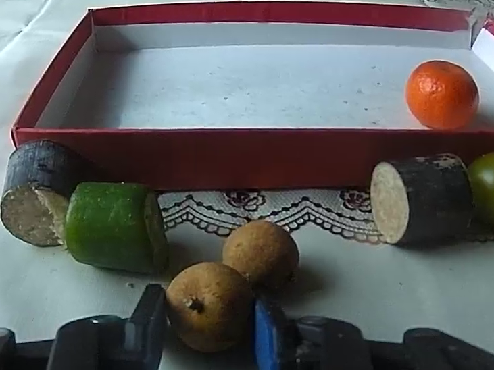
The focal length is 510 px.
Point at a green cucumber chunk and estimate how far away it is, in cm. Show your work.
Pixel: (115, 228)
Edges: (65, 226), (164, 229)
Apparent size = sqrt((164 - 65)**2 + (229 - 226)**2) = 99 px
True size ~ 3.6 cm
Distance from the camera = focal length * true size / apparent size = 510 * 3.6 / 99 = 18.5 cm
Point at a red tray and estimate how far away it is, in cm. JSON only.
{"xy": [193, 94], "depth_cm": 30.9}
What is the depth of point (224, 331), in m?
0.14
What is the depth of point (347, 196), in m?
0.23
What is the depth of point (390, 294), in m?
0.18
